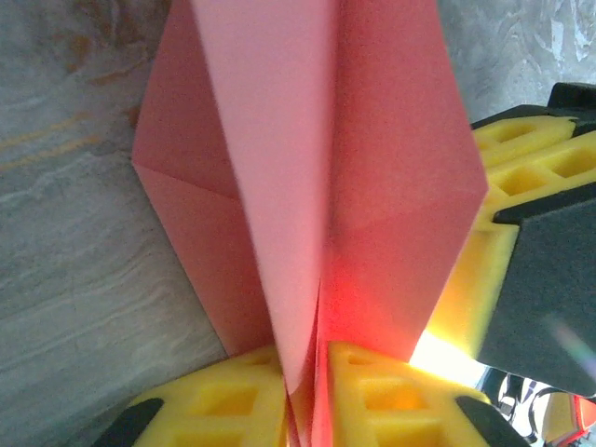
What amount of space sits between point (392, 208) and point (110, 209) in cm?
4.9

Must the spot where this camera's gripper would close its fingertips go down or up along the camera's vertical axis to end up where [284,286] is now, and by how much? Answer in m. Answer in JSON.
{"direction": "up", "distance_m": 0.024}

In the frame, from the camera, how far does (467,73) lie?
14.4 centimetres

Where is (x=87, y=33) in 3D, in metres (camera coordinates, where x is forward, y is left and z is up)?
(0.053, 0.031, 0.028)

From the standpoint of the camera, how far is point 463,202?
63 millimetres

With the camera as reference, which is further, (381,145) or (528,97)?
(528,97)

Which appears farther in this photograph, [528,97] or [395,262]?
[528,97]

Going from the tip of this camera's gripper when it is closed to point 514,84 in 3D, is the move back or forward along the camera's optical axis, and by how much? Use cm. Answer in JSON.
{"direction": "forward", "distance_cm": 9.2}

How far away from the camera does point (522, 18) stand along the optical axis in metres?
0.174

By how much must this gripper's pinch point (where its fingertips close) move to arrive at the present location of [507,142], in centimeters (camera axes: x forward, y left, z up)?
(0.2, -5.2, 5.6)

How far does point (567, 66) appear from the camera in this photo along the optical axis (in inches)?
9.98

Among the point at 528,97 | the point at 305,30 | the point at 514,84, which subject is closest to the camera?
the point at 305,30

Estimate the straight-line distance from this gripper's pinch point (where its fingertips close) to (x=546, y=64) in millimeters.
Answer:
231

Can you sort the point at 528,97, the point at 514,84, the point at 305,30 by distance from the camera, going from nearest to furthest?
the point at 305,30 → the point at 514,84 → the point at 528,97

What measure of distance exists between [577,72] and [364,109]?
0.308 m

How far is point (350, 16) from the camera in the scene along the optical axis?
64 mm

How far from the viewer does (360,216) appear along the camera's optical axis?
0.072m

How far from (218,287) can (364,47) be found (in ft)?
0.172

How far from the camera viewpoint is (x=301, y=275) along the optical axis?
6.8 cm

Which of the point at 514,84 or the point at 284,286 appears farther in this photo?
the point at 514,84

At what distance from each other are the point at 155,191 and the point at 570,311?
0.085 m

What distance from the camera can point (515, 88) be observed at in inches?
7.34

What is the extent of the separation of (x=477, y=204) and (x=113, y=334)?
0.068 meters

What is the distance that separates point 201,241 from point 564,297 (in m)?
0.073

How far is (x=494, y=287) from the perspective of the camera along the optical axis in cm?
7.4

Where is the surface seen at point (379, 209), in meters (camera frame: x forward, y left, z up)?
(0.070, -0.015, 0.003)

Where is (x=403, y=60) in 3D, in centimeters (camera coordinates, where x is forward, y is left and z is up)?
(6.1, -1.7, 2.7)
